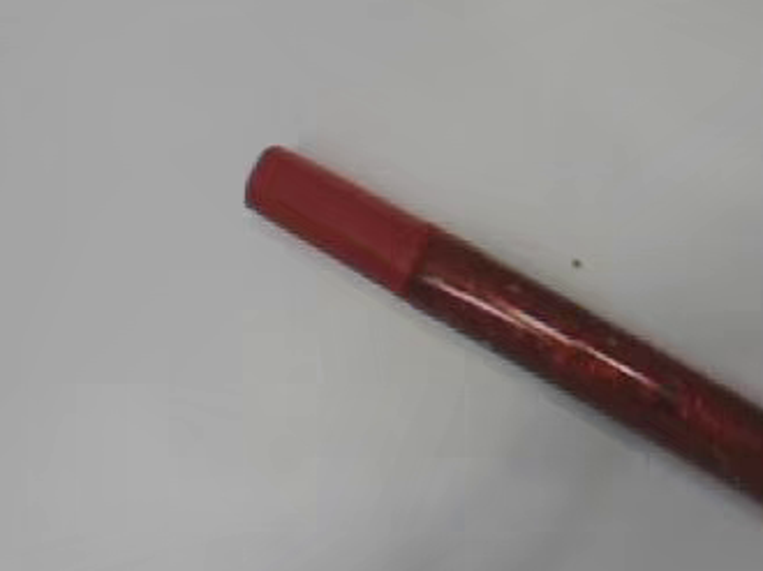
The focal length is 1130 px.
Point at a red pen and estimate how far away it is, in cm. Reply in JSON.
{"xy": [593, 366], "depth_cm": 18.9}
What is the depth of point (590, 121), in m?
0.199
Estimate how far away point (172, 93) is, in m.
0.205
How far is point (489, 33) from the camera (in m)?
0.200
